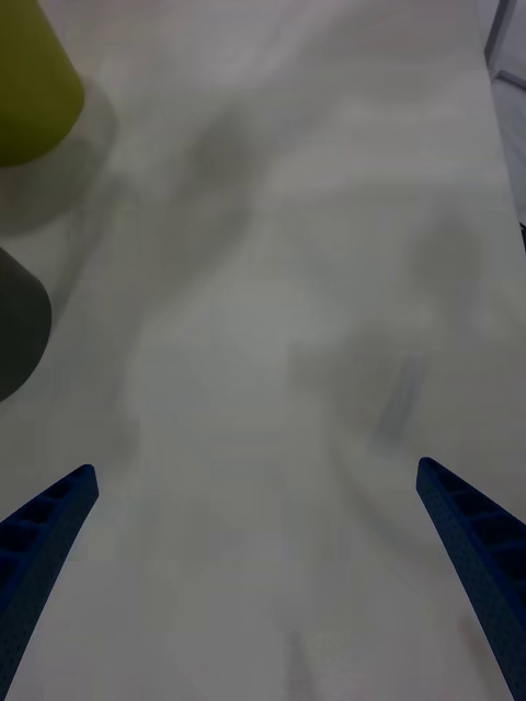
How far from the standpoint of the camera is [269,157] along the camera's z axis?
43.1 cm

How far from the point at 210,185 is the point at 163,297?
12.8cm

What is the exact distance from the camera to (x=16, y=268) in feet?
1.292

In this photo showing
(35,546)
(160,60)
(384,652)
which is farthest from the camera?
(160,60)

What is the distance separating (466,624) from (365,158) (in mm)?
386

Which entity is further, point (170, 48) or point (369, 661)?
point (170, 48)

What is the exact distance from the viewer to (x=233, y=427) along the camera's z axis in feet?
1.144

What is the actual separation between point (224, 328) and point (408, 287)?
0.524 feet

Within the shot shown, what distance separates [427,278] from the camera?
14.04 inches

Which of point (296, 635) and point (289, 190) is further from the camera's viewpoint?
point (289, 190)

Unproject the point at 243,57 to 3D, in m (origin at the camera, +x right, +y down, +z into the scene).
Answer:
(-0.020, -0.335, 0.484)

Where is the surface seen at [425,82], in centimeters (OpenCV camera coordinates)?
(16.4, -26.9, 42.5)

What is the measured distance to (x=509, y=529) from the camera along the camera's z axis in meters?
0.109

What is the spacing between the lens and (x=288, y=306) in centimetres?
37.2

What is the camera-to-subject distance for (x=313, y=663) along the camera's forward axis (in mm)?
286

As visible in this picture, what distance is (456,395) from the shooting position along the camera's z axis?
12.76 inches

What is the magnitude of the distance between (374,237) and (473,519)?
0.307 metres

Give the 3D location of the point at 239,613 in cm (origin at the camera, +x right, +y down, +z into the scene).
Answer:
(-1.6, 18.7, 30.7)

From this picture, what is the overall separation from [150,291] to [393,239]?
226 millimetres

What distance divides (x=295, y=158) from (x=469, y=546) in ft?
1.312

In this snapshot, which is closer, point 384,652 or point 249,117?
point 384,652

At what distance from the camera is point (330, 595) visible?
298 mm

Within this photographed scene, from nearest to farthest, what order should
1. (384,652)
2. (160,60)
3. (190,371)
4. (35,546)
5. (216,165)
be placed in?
(35,546)
(384,652)
(190,371)
(216,165)
(160,60)
